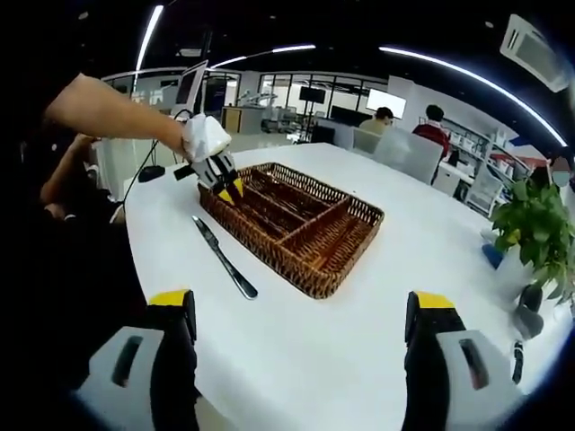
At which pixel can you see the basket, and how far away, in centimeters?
(278, 260), 26.3 centimeters

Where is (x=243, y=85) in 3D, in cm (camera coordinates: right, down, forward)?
(-175.6, -402.7, 502.4)

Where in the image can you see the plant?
(535, 224)

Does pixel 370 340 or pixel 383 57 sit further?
pixel 383 57

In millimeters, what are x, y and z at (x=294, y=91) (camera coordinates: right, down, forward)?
(-114, -3638, 5007)

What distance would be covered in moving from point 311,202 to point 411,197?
49.5 cm

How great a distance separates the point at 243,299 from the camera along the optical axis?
0.744ft

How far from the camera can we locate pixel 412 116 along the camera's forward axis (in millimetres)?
3705

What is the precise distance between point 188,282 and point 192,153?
208 millimetres

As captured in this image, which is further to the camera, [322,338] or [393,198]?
[393,198]

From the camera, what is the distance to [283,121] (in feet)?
16.284

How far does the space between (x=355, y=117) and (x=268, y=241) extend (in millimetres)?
4875

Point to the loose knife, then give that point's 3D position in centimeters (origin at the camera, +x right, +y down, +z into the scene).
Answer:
(225, 259), at (-11.7, 8.0, 28.0)

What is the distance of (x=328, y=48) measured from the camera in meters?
3.178

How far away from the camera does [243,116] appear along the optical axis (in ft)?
14.202

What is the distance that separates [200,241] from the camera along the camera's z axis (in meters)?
0.303

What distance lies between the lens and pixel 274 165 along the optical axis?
1.802 feet

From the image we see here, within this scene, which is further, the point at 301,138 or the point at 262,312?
the point at 301,138

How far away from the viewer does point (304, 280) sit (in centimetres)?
24.4

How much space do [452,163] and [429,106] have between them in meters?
2.647
